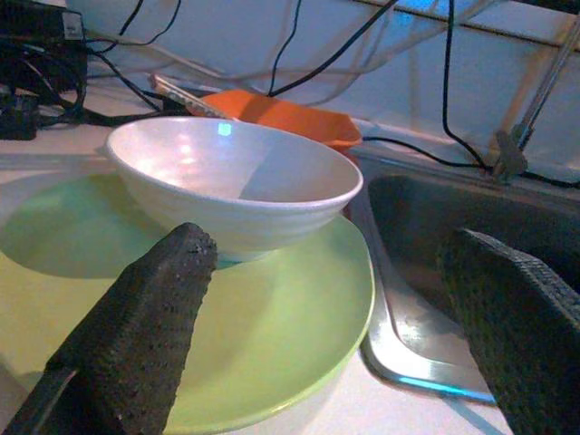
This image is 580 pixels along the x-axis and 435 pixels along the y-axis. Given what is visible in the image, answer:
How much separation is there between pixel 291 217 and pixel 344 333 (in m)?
0.075

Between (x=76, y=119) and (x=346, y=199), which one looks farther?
(x=76, y=119)

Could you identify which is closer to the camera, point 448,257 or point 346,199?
point 448,257

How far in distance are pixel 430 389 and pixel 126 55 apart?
60.7cm

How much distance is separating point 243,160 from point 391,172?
28.6 centimetres

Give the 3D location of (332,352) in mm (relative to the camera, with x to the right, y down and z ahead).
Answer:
(19, 69, 190)

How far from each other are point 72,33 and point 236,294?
511mm

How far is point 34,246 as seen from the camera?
0.213 meters

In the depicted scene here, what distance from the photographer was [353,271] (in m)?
0.256

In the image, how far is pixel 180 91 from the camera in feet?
0.888

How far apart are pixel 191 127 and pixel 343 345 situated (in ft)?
0.638

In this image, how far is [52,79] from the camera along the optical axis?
493mm

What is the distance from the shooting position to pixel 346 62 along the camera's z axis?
544 mm

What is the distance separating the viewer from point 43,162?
0.342 meters

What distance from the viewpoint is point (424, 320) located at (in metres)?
0.249

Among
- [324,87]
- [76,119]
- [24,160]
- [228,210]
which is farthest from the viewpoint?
[324,87]

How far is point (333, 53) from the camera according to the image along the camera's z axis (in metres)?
0.534

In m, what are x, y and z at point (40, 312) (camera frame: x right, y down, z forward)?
(-0.123, 0.045, 0.175)

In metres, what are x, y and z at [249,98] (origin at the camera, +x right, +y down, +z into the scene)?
(-0.059, -0.158, 0.481)

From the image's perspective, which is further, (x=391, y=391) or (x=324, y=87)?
(x=324, y=87)

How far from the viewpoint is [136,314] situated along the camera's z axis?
6.3cm

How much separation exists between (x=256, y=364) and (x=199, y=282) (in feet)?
0.331

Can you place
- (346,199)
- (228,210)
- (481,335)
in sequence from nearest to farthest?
1. (481,335)
2. (228,210)
3. (346,199)
